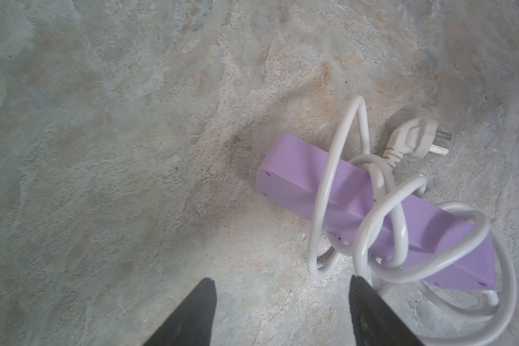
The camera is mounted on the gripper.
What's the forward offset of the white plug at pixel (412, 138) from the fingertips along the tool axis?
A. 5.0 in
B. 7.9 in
A
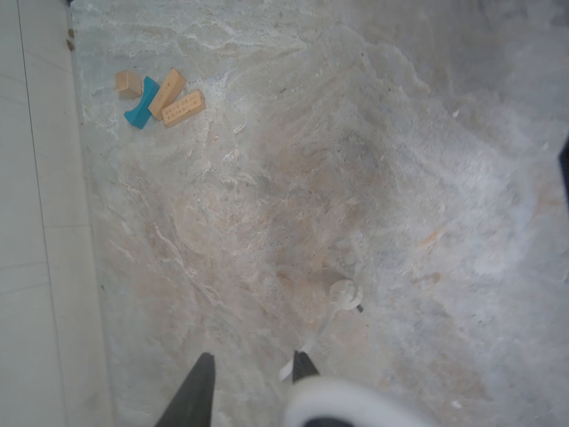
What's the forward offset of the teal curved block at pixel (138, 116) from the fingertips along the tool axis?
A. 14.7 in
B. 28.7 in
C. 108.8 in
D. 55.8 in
A
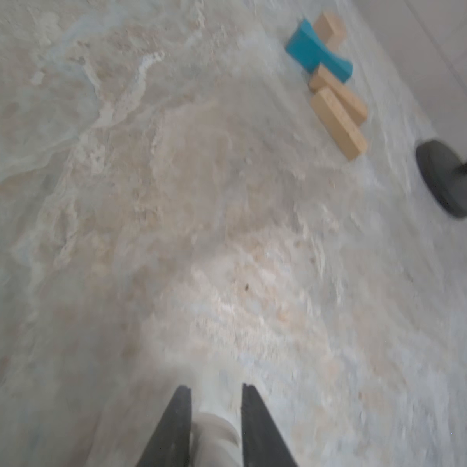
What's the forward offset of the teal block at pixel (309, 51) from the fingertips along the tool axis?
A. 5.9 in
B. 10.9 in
B
